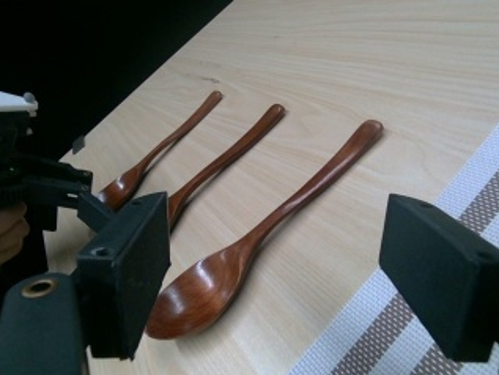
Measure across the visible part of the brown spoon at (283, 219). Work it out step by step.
Real size ~ 17.8 cm
Edge pixels: (154, 336), (381, 132)
Size in the image = sqrt((381 - 154)**2 + (336 - 132)**2) = 305 px
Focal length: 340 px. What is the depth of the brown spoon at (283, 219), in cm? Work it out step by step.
Depth = focal length * real size / size in the image = 340 * 17.8 / 305 = 19.8 cm
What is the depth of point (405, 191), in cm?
18.0
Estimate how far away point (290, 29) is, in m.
0.384
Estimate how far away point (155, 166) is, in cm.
34.5
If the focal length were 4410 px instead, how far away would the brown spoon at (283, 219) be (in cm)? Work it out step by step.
Depth = focal length * real size / size in the image = 4410 * 17.8 / 305 = 257.4 cm
